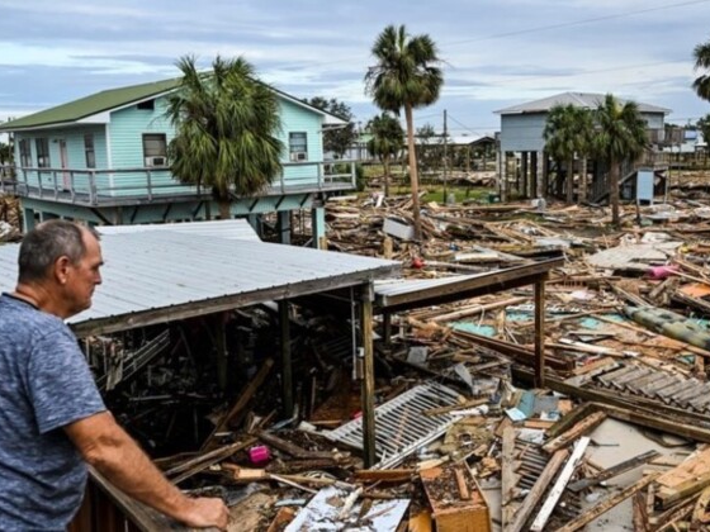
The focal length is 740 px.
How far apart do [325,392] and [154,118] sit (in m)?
16.0

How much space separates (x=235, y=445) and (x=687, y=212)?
33.3 meters

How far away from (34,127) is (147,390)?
1809cm

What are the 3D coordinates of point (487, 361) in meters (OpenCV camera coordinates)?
(2.46, 1.77, 13.59)

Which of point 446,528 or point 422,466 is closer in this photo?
point 446,528

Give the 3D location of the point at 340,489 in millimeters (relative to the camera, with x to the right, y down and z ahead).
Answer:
(-168, 2635, 8723)

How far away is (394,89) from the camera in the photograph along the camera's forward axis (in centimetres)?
2655

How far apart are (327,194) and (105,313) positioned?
21.0 meters

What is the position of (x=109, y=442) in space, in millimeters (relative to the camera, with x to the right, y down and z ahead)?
(-741, 536, 2280)

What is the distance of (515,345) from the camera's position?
14372mm

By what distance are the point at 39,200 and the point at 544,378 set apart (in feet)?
66.7

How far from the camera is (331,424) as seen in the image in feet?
34.6

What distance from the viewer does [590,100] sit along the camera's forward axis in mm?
46934

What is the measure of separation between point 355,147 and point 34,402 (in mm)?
74200

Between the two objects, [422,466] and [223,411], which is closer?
[422,466]

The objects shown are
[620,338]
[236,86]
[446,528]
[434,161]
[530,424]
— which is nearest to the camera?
[446,528]

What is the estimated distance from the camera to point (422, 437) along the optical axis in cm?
1003

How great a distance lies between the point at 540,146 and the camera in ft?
146

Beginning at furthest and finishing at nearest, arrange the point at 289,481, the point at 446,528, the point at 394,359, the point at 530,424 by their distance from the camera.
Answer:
the point at 394,359 → the point at 530,424 → the point at 289,481 → the point at 446,528

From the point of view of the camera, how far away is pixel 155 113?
2470 cm

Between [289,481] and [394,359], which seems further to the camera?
[394,359]

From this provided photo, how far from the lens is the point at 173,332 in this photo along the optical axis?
14023 mm

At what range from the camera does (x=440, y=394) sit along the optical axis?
1144 cm
